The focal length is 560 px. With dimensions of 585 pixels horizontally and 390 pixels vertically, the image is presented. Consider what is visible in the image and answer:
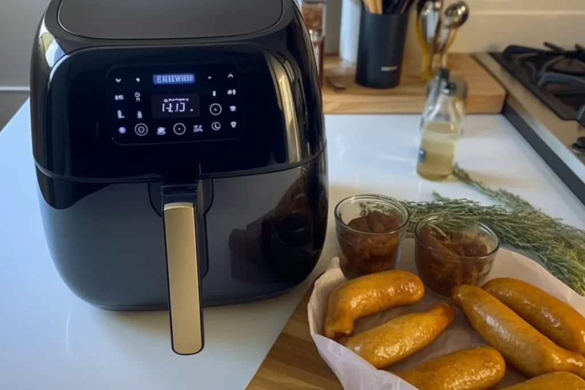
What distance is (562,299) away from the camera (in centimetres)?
63

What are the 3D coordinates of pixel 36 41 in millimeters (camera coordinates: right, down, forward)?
(-235, -141, 514)

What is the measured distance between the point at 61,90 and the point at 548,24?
1.22m

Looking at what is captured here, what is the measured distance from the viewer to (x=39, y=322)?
0.62 meters

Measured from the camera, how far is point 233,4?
555 millimetres

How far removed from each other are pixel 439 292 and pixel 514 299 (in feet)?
0.29

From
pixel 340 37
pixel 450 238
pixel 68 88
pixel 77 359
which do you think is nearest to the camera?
pixel 68 88

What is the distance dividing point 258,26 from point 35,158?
24cm

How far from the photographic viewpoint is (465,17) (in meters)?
1.15

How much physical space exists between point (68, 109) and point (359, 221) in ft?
1.16

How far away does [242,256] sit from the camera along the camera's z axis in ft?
1.93

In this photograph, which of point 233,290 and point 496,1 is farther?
point 496,1

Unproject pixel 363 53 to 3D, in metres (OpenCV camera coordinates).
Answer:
(0.15, -0.29, 1.15)

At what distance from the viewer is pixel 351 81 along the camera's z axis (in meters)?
1.19

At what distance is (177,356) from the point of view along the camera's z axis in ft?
1.93

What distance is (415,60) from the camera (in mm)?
1251

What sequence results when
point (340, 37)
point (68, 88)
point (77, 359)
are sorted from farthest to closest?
point (340, 37) > point (77, 359) > point (68, 88)

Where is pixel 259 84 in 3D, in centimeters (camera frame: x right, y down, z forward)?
(-3, -10, 51)

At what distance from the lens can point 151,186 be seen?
52cm

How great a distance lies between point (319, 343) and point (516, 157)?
2.06 feet

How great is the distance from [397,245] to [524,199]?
0.32 metres

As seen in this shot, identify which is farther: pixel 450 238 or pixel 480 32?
pixel 480 32
